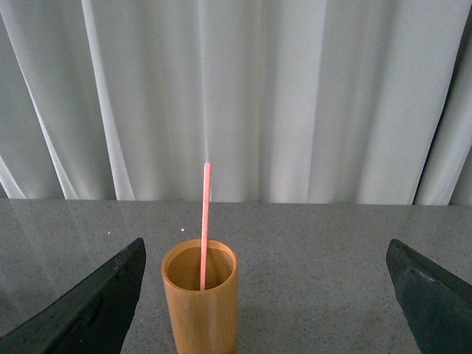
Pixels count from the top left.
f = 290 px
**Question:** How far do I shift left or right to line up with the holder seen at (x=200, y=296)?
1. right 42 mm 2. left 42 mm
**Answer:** 2. left 42 mm

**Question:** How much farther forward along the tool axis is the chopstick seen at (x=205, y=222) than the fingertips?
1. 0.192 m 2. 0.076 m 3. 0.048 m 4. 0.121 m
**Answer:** 1. 0.192 m

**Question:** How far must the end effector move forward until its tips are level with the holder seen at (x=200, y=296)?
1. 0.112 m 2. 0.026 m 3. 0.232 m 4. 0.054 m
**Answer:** 1. 0.112 m

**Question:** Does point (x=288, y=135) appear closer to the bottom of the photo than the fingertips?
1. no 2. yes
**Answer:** 1. no

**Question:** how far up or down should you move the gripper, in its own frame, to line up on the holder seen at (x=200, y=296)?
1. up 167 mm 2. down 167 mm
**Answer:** 2. down 167 mm

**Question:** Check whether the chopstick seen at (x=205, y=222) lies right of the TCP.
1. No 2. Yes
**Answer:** 1. No

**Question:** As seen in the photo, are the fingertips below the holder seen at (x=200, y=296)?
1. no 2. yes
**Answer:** 1. no

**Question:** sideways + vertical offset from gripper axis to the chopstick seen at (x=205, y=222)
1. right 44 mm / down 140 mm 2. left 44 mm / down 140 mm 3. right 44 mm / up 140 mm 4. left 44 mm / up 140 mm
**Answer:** 2. left 44 mm / down 140 mm

